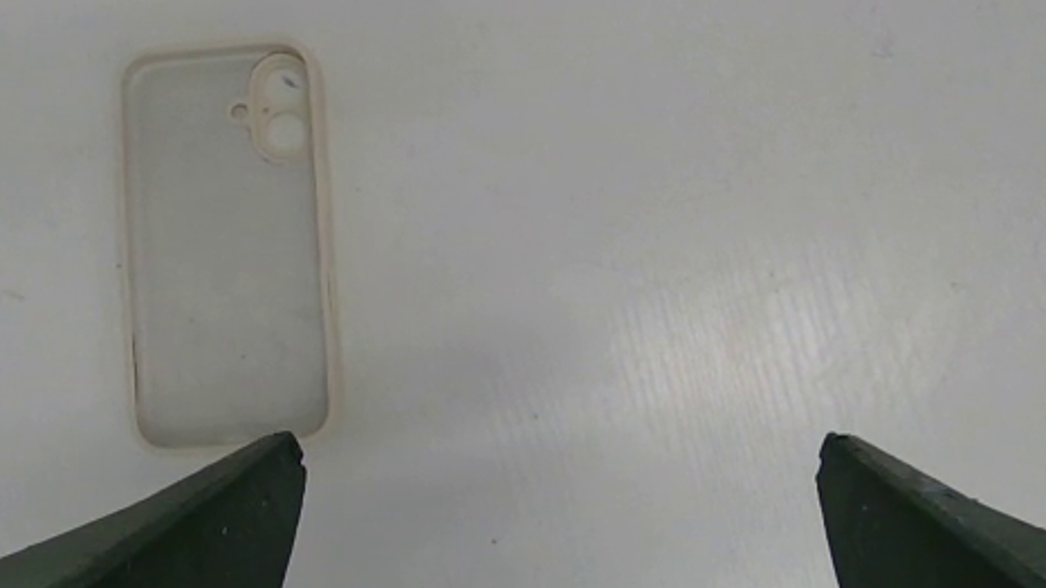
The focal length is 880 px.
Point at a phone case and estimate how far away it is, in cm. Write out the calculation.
Pixel: (227, 187)
Edges: (123, 249), (325, 240)
Size in pixels = sqrt((325 - 123)**2 + (249 - 240)**2) = 202 px
Actual size ~ 7.5 cm
Distance from the camera = focal length * actual size / size in pixels = 880 * 7.5 / 202 = 32.7 cm
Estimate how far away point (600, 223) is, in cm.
32.6
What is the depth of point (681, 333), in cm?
32.4
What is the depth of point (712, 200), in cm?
32.6
